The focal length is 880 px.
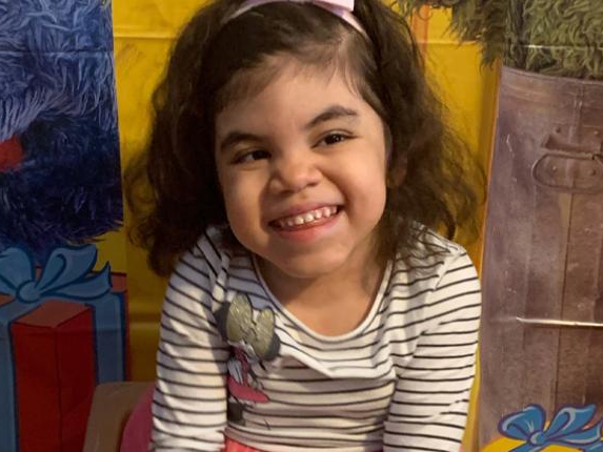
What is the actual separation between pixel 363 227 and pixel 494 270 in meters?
0.33

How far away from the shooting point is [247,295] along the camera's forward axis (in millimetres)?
844

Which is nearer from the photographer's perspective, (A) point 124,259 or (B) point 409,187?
(B) point 409,187

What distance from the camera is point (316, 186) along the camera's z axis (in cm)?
75

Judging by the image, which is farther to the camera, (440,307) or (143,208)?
(143,208)

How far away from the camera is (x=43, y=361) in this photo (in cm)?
111

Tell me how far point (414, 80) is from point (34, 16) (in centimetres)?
43

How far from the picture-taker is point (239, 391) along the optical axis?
871 millimetres

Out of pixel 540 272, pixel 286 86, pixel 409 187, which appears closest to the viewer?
pixel 286 86

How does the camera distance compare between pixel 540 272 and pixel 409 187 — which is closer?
pixel 409 187

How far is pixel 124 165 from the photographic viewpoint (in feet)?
3.41

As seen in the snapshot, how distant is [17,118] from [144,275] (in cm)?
24

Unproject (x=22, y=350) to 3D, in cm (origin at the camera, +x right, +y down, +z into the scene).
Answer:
(-35, 16, 110)

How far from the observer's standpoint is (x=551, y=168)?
1001 millimetres

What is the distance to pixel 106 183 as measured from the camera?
1046mm

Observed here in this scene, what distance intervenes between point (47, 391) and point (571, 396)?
661mm

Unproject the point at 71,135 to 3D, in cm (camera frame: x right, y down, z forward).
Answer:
(-27, -11, 102)

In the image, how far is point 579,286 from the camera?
3.44 ft

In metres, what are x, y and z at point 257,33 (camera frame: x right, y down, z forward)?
(-0.04, -0.16, 0.75)

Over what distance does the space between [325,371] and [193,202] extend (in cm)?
23

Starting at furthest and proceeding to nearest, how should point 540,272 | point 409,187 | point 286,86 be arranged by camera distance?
point 540,272
point 409,187
point 286,86

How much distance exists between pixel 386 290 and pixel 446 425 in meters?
0.14

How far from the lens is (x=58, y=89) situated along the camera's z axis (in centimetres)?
100
